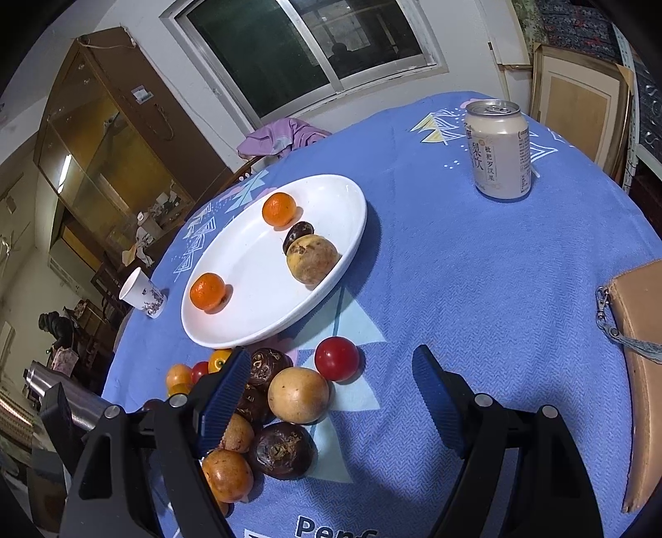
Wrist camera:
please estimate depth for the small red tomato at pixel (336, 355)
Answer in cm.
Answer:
16.0 cm
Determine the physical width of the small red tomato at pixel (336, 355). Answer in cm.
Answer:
3.0 cm
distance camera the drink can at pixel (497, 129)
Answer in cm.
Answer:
15.0 cm
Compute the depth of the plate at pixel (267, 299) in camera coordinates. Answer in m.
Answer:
0.258 m
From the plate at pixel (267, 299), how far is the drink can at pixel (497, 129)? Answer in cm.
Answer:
27.2 cm
